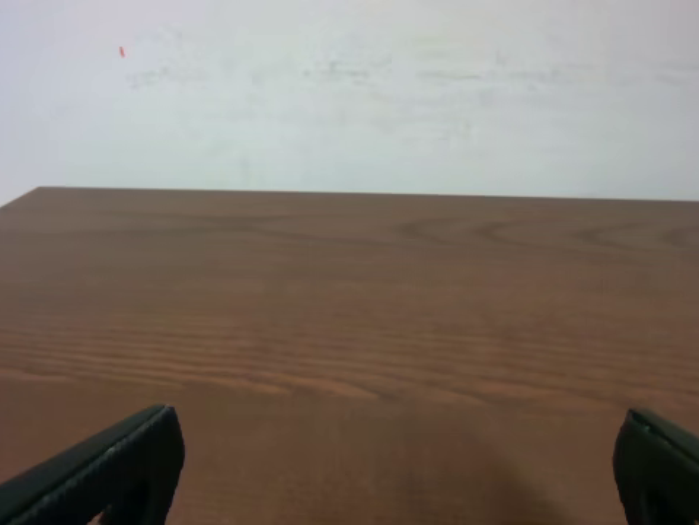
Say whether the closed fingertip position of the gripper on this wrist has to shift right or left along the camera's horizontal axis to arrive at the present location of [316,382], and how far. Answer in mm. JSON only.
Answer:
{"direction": "left", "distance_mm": 31}

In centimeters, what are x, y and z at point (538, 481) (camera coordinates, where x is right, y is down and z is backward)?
(10.8, 12.5, -25.9)

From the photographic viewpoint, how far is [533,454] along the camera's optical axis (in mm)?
274

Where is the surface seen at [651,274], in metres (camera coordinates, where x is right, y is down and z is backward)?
(0.290, 0.012, -0.427)

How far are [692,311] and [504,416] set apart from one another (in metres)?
0.214

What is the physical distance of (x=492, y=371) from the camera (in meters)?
0.336

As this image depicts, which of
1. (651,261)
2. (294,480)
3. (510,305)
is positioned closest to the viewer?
(294,480)

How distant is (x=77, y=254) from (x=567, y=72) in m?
0.586

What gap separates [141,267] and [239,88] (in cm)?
26.7

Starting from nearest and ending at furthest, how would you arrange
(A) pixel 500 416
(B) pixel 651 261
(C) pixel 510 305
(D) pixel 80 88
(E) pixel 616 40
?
1. (A) pixel 500 416
2. (C) pixel 510 305
3. (B) pixel 651 261
4. (E) pixel 616 40
5. (D) pixel 80 88

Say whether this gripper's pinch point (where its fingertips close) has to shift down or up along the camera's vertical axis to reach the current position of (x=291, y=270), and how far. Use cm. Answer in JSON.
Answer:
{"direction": "up", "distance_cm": 2.6}

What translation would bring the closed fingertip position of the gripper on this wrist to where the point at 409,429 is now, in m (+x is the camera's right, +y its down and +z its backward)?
(0.030, 0.072, -0.203)

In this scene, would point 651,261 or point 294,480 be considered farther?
point 651,261

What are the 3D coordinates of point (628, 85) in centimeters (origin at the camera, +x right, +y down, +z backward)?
(33.1, -21.1, -53.0)

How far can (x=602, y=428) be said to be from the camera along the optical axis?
0.286m

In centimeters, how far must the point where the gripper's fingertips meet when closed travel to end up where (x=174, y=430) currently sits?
4.3

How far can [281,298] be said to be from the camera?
434mm

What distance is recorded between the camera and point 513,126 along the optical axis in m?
0.578

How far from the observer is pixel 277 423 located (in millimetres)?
312

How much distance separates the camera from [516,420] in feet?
0.973

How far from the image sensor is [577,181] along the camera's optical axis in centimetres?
59.6

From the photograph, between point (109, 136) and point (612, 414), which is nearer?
point (612, 414)

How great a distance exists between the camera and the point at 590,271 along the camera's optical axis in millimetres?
437

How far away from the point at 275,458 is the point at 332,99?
17.82 inches

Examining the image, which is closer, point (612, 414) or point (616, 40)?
point (612, 414)

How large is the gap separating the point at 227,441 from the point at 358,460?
0.084m

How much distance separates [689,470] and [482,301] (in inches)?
13.70
